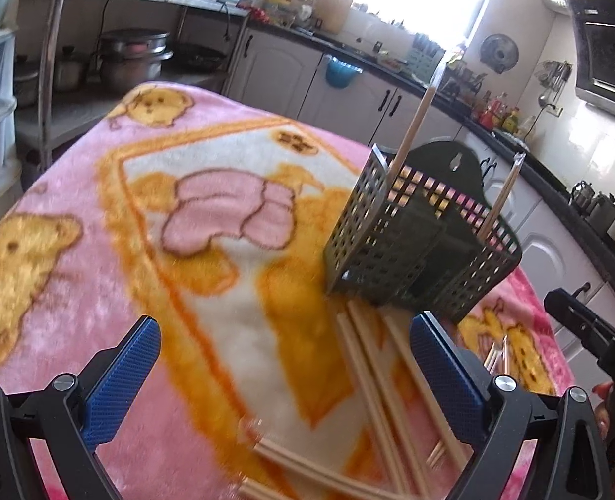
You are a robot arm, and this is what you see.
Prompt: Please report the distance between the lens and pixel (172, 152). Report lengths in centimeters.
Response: Somewhere near 35.0 cm.

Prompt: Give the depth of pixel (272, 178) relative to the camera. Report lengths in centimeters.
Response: About 39.2 cm from the camera.

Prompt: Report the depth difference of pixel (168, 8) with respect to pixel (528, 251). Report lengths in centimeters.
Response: Pixel (168, 8) sits 27.2 cm further back.

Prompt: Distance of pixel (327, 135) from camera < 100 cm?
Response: Yep

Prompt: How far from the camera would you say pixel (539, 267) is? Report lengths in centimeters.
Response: Roughly 70.3 cm.

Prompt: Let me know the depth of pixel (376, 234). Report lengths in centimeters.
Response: Maybe 23.9 cm.

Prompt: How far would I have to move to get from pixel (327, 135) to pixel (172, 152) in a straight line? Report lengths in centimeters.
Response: Somewhere around 36.2 cm.

